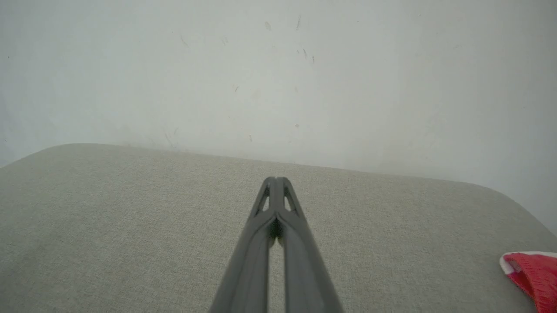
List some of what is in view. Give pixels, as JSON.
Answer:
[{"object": "garment", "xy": [533, 274]}]

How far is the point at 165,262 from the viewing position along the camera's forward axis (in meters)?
0.233

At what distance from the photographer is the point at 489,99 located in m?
0.419

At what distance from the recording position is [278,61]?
0.469m

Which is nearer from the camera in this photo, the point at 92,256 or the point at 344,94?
the point at 92,256

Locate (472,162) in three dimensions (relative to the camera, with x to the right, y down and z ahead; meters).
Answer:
(0.466, 0.015, 0.493)

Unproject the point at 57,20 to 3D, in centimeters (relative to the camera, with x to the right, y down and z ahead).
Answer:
(-57.7, -35.8, 52.8)

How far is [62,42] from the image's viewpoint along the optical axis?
55.8 cm

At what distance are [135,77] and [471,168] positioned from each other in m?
0.884

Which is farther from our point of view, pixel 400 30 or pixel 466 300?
pixel 400 30

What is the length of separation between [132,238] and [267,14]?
45.1cm

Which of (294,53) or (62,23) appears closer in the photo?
(294,53)

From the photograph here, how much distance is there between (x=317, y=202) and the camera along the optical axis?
328mm

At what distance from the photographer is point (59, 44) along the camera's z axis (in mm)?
563

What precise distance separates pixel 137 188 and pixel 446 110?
0.619 metres

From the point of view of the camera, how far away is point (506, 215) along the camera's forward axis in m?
0.322

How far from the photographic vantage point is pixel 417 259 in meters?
0.243

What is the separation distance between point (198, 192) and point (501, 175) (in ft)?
2.236
